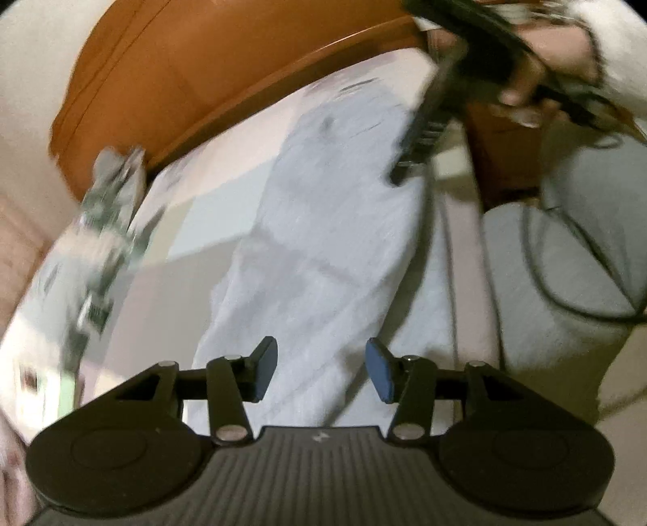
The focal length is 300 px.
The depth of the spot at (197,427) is 28 cm.
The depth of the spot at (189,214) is 59 cm.
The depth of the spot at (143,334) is 44 cm.
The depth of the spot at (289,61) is 62 cm.
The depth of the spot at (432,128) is 19 cm.
